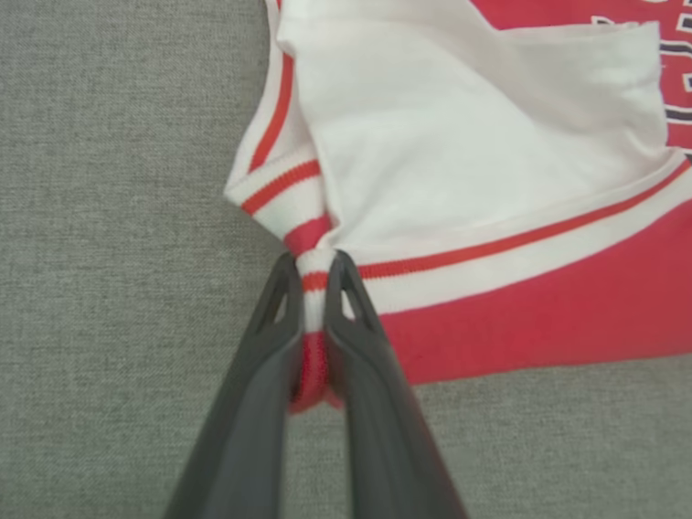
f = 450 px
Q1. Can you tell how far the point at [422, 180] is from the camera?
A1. around 0.131 m

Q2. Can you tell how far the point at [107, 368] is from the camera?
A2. around 0.133 m

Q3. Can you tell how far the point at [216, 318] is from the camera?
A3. around 0.141 m

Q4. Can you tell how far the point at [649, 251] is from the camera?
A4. around 0.157 m

